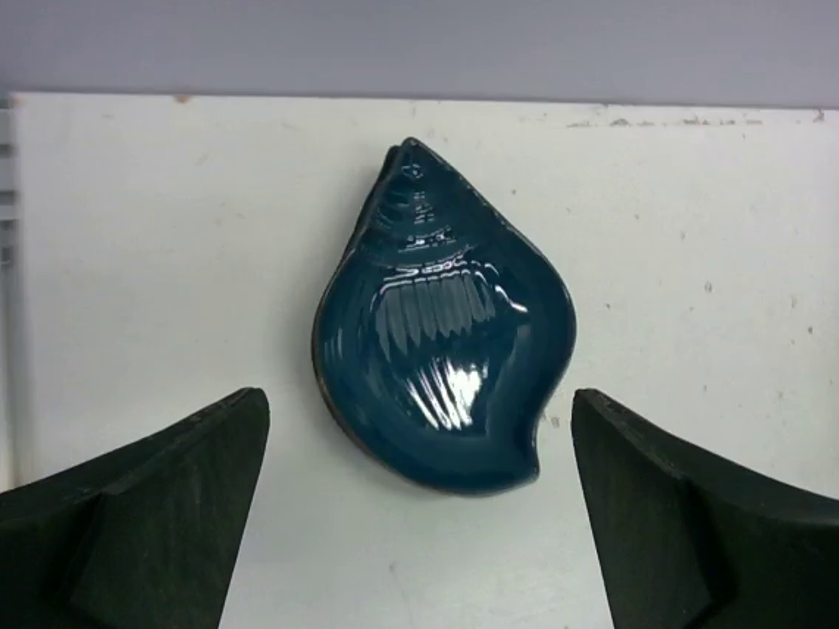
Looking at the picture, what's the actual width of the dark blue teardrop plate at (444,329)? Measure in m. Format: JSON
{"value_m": 0.152}
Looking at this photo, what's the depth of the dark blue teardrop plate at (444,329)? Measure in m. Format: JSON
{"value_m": 0.353}
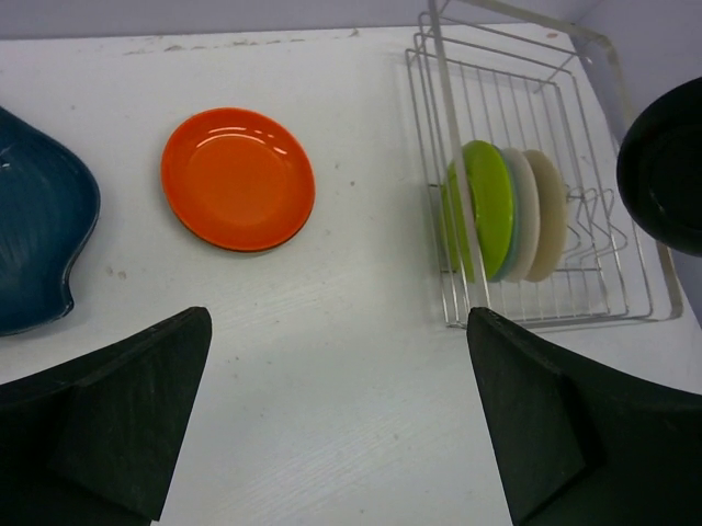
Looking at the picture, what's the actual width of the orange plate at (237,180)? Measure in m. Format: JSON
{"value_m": 0.150}
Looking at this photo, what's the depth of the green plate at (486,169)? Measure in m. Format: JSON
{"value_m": 0.415}
